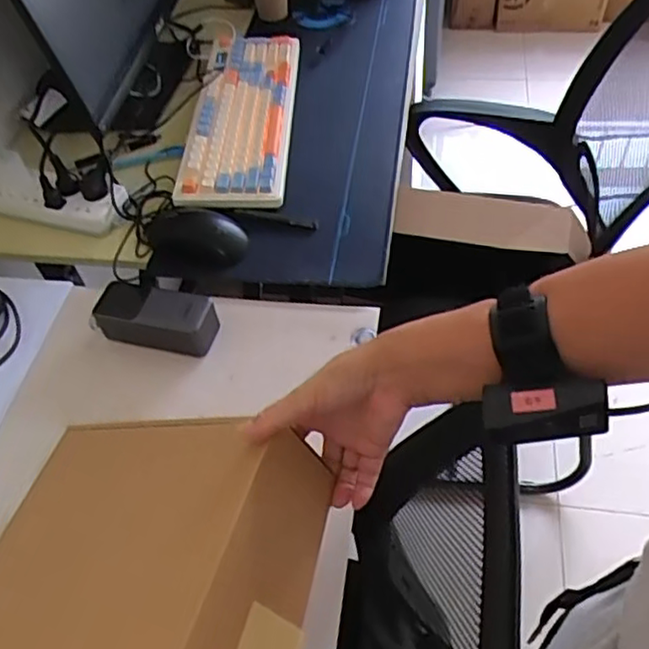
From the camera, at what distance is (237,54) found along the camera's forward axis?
3.559 feet

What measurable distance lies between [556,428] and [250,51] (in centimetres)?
92.4

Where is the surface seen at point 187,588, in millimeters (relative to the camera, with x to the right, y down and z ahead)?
(-83, 160, 393)

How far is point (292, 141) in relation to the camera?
958 mm

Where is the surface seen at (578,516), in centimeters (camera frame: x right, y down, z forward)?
(52.8, 39.9, 134.8)

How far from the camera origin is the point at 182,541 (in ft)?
1.375

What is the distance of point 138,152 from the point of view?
0.974m

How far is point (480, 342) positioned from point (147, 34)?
0.859m

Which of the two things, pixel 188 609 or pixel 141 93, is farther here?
pixel 141 93

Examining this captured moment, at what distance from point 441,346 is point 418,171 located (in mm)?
965

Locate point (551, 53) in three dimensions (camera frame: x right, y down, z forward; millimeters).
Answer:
(861, -1027, 2456)

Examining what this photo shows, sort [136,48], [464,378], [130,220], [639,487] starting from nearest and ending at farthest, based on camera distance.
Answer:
[464,378] < [130,220] < [136,48] < [639,487]

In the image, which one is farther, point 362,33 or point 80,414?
point 362,33

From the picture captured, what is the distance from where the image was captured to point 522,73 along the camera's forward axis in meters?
2.407

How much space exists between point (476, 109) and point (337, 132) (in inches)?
14.66

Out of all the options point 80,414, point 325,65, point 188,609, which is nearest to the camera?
point 188,609

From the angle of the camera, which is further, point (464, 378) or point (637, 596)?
point (464, 378)

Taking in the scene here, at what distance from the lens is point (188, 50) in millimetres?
1132

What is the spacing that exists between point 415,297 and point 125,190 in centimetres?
42.9

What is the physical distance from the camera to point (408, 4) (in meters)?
1.267

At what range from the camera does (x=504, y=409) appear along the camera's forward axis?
37.8 cm

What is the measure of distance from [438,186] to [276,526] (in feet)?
3.398

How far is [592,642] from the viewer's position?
1.167 ft
